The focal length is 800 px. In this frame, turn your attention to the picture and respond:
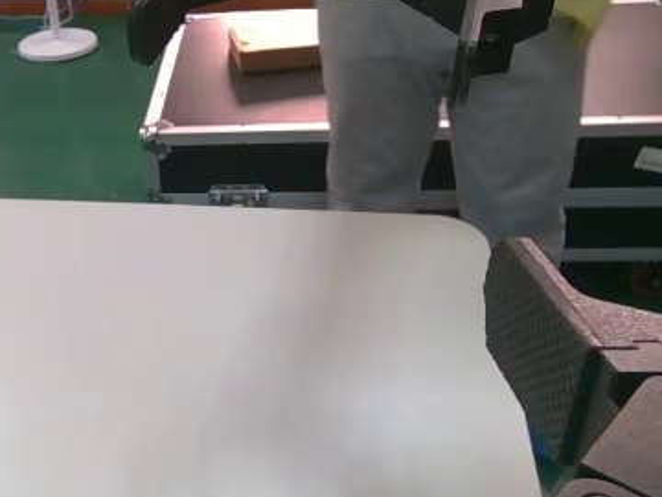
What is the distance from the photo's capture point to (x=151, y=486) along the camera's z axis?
543mm

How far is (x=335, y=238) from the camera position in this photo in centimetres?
80.8

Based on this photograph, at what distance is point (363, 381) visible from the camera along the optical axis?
65.0cm

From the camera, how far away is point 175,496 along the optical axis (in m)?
0.541

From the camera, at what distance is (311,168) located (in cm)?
160.1

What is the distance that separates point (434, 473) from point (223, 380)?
6.74 inches

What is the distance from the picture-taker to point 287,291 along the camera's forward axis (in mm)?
733

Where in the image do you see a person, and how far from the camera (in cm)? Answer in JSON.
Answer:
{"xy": [519, 124], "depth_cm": 112.7}

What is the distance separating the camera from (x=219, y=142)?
1.561 metres

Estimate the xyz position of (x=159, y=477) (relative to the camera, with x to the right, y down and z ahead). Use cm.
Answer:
(-12.1, 16.0, 55.2)

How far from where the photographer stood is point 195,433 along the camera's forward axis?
0.587 m

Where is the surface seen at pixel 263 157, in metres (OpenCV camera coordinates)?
(-0.137, -0.180, 1.584)
